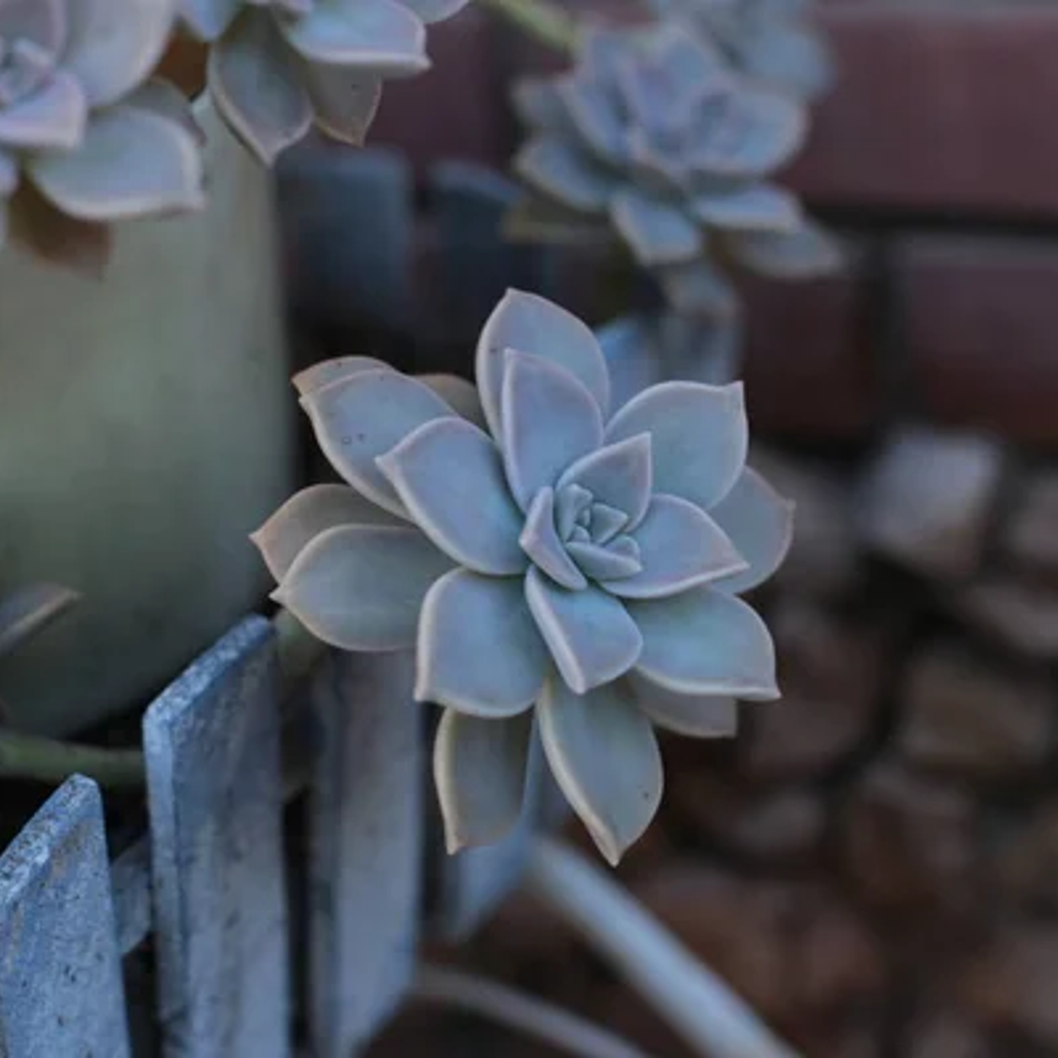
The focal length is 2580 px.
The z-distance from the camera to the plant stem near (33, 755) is 49.8 cm.
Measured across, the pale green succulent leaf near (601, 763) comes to 1.9 cm.
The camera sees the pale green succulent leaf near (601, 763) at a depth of 46.3 cm.
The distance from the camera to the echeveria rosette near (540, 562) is 45.9 cm.
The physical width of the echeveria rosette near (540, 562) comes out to 9.5 cm.
